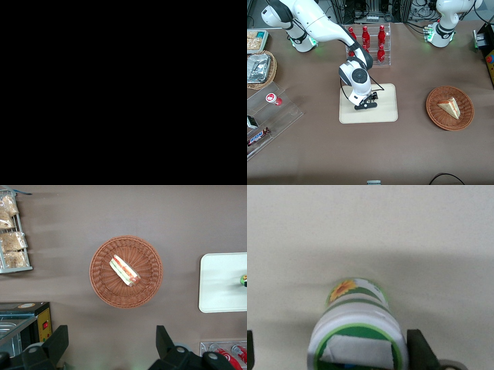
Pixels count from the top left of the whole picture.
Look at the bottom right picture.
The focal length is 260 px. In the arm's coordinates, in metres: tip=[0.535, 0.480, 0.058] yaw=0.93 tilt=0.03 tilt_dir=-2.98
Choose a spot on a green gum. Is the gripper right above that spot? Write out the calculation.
Green gum: pixel (358, 356)
Spot straight below the gripper: (331, 331)
Error right in the image ≈ 0.016 m
Error up in the image ≈ -0.004 m
Image right, in the arm's axes = (cos(yaw), sin(yaw)) = (cos(0.93), sin(0.93)) = (0.598, 0.802)
Image up, in the arm's axes = (-sin(yaw), cos(yaw)) = (-0.802, 0.598)
Move = error right × image right + error up × image up = 0.016 × (0.598, 0.802) + (-0.004) × (-0.802, 0.598) = (0.013, 0.010) m
New position = tip + move = (0.535, 0.480) + (0.013, 0.010) = (0.548, 0.490) m
Distance to move = √(0.013² + 0.010²) = 0.016 m
Lined up (within 0.02 m)? 0.016 < 0.02, so yes
